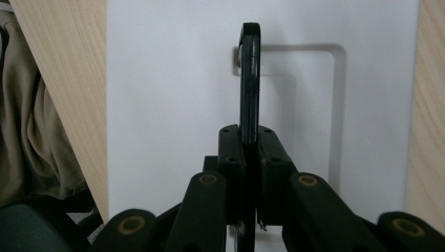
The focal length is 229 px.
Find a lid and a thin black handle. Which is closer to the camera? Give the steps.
Lid: pixel (169, 105), depth ≈ 18.3 cm
Thin black handle: pixel (250, 79), depth ≈ 8.7 cm
Compare the depths: 8.7 < 18.3
Answer: thin black handle
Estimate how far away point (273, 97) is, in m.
0.172
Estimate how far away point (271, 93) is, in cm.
17.2
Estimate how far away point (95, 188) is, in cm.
19.6
